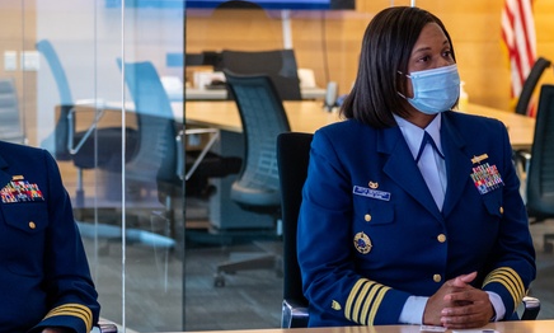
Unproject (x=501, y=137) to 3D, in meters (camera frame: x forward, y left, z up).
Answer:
(3.65, -0.59, 0.08)

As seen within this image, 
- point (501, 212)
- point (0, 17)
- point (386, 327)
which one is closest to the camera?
point (386, 327)

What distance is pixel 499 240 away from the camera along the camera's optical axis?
142 inches

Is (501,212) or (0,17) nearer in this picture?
(501,212)

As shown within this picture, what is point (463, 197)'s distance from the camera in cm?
353

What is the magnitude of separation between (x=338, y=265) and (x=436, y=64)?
560 millimetres

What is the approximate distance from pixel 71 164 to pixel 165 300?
2.26 feet

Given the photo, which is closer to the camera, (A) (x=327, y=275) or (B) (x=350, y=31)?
(A) (x=327, y=275)

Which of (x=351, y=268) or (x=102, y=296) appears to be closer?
(x=351, y=268)

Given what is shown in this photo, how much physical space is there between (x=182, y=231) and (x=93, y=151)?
0.50 metres

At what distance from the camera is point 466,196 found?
3535 mm

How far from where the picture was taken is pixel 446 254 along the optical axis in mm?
3475

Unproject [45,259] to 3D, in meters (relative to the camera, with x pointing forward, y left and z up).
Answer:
(3.47, 0.56, -0.23)

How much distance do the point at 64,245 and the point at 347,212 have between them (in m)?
0.69

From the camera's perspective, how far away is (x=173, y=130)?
5.71 metres

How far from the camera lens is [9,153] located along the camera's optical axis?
11.3 feet

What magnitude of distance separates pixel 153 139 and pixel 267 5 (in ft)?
2.31

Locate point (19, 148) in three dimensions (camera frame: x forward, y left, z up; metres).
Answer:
(3.48, 0.62, 0.04)

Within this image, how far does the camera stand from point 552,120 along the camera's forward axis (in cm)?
612

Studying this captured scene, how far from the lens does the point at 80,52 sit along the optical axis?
5.59 metres

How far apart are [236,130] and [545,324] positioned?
9.49 ft

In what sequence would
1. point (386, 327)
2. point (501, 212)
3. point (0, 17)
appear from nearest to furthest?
point (386, 327) < point (501, 212) < point (0, 17)

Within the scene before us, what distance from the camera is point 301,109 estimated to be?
228 inches
